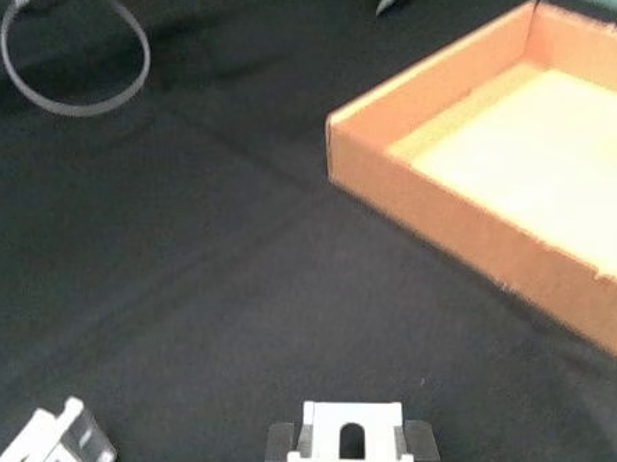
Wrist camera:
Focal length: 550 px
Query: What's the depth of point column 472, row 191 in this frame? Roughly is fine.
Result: 31 centimeters
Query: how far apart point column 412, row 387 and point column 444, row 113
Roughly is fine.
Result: 20 centimeters
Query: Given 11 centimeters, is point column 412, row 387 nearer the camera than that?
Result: no
